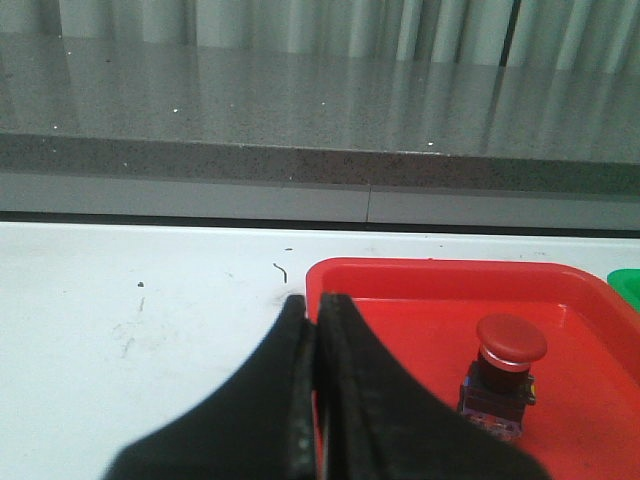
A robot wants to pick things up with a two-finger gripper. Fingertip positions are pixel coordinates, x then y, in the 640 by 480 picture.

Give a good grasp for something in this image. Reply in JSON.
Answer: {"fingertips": [[450, 354], [555, 393]]}

